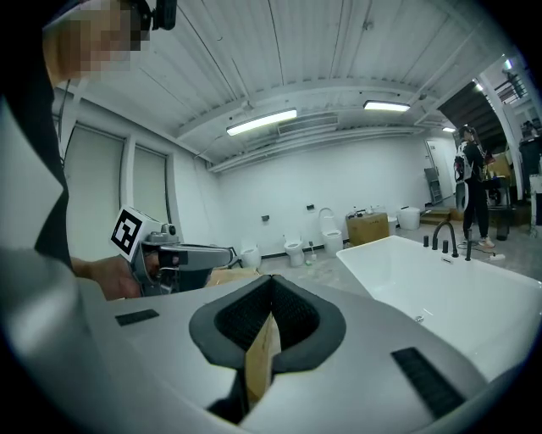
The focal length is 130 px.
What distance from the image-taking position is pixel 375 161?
268.0 cm

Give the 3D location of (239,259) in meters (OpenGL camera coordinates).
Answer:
(-0.702, -1.036, -2.574)

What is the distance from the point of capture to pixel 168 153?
6.012ft

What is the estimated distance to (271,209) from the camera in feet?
10.31

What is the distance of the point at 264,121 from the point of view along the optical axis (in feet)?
5.86

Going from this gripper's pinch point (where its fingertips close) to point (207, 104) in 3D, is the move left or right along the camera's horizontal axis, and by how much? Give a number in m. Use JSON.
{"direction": "left", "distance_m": 0.970}

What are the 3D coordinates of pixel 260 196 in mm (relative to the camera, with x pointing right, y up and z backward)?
(-300, 369, -3189)

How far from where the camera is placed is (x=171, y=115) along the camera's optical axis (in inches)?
54.79

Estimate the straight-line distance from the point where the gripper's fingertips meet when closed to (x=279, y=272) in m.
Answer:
2.45

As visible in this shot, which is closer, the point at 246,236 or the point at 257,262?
the point at 257,262

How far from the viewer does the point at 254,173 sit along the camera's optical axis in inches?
126.62

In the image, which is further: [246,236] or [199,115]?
[246,236]

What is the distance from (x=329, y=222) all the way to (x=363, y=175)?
61.27 inches

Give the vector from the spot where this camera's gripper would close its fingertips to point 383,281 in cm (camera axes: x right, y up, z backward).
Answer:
(114.2, -67.4, -86.3)

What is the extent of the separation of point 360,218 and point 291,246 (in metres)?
1.47

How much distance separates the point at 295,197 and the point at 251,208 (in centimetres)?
113.9

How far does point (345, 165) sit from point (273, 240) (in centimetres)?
258.3

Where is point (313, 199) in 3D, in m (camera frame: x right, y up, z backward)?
(0.987, 0.270, -2.972)

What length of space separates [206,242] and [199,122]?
2.14m

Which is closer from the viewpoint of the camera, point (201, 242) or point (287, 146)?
point (201, 242)

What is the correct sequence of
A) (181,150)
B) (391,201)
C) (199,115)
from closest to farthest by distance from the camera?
(199,115) → (181,150) → (391,201)

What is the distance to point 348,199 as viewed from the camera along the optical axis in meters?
2.83

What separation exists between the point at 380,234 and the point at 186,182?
381.3 cm

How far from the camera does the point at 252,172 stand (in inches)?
126.91

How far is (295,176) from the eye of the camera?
3.04 metres

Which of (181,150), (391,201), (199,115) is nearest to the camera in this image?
(199,115)

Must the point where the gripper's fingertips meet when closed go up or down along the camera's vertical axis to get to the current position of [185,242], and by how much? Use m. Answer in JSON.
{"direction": "down", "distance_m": 0.467}
